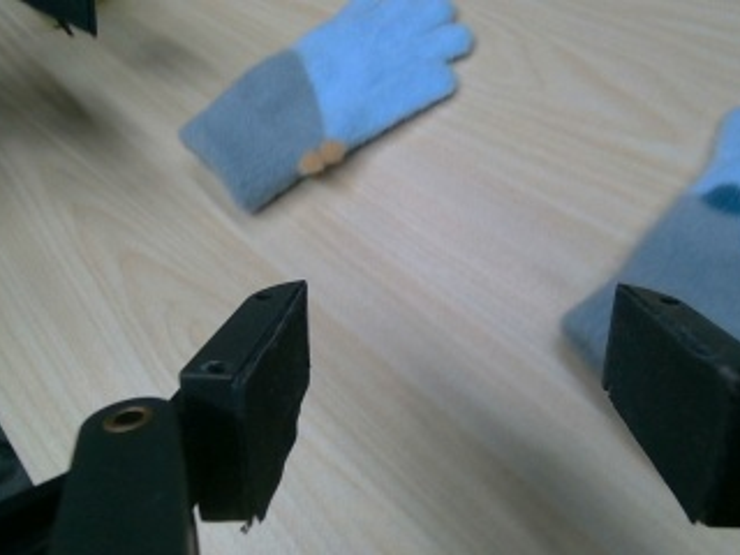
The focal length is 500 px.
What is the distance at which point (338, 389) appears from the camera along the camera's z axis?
6.44 inches

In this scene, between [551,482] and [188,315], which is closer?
[551,482]

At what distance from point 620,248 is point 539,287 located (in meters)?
0.030

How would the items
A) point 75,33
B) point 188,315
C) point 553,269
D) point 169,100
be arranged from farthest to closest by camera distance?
point 75,33, point 169,100, point 188,315, point 553,269

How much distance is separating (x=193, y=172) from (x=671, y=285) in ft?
0.636

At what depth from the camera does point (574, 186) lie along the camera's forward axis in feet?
0.577

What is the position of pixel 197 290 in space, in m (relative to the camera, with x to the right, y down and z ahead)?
(-0.065, 0.005, 0.197)

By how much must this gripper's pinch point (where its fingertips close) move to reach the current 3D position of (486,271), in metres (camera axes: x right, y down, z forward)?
(0.023, -0.008, 0.058)

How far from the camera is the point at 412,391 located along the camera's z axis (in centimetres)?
15.7

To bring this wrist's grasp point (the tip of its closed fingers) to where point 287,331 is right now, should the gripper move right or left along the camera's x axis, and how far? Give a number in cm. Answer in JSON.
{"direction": "left", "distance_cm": 3.1}

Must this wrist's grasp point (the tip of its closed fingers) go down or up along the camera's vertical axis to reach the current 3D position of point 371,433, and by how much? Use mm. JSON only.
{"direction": "down", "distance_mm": 41}

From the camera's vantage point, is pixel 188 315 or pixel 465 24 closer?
pixel 188 315

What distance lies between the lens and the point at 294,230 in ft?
0.653

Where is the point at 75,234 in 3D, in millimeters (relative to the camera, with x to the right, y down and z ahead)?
(-128, -19, 228)

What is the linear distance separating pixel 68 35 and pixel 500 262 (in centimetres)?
30.2

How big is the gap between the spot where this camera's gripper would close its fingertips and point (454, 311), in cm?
5.6

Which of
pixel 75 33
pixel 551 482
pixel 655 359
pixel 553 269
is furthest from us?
pixel 75 33

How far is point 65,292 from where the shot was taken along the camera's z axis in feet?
0.699

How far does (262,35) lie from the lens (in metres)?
0.265

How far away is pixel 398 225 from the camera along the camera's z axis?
188mm

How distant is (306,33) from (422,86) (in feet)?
0.282

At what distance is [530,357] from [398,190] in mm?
82

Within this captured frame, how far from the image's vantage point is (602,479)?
5.17 inches

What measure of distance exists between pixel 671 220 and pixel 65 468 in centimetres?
21.3

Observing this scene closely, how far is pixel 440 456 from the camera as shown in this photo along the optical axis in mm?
145

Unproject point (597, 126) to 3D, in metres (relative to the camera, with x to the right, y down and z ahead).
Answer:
(0.087, -0.058, 0.185)

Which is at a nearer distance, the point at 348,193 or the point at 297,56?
the point at 348,193
